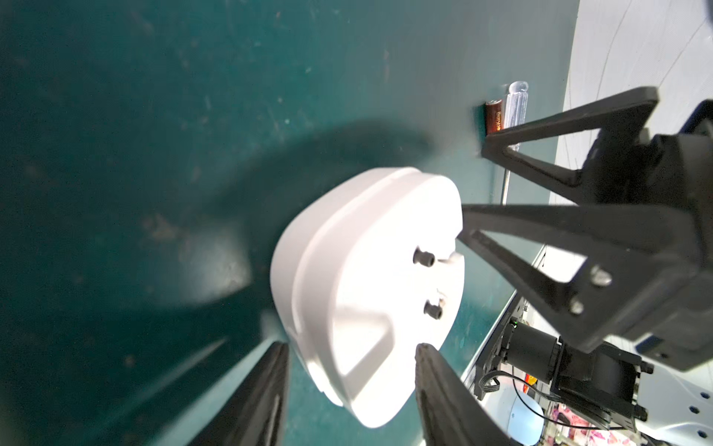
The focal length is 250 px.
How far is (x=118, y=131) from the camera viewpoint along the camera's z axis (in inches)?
2.42

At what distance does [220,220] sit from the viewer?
8.1 cm

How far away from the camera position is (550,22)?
1.019 ft

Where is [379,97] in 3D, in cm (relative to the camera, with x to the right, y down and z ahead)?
(1.3, -5.5, 12.3)

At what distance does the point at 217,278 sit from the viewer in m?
0.084

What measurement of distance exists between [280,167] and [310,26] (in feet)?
0.163

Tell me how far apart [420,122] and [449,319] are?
0.106m

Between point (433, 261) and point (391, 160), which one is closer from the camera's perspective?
point (433, 261)

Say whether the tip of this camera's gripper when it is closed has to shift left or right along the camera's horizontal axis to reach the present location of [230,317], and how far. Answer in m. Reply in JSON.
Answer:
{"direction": "left", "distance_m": 0.044}

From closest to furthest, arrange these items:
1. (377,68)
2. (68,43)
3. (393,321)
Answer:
(68,43) → (393,321) → (377,68)

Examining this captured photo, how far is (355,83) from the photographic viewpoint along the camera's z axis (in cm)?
11.1

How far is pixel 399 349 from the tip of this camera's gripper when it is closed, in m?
0.019

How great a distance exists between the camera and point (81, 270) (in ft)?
0.201

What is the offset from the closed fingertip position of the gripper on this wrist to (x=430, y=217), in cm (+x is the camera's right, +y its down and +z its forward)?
(3.1, -5.0, 0.6)

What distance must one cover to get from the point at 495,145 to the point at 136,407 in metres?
0.228

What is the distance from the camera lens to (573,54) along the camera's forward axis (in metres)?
0.436

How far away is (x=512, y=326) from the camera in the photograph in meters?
0.385

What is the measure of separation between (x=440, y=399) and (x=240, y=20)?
121 millimetres

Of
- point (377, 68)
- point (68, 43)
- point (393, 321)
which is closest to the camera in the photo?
point (68, 43)

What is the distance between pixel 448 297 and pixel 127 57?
0.144 metres

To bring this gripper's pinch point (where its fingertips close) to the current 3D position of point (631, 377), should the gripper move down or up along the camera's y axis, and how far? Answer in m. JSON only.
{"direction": "down", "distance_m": 0.130}

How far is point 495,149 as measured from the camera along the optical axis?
0.614 ft

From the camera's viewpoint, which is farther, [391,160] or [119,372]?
[391,160]

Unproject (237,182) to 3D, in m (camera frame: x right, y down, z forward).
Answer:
(-0.039, -0.011, 0.083)

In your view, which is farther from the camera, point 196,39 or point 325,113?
point 325,113

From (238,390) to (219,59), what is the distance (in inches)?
3.50

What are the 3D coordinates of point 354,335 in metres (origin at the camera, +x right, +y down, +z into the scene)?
(0.000, 0.036, 0.081)
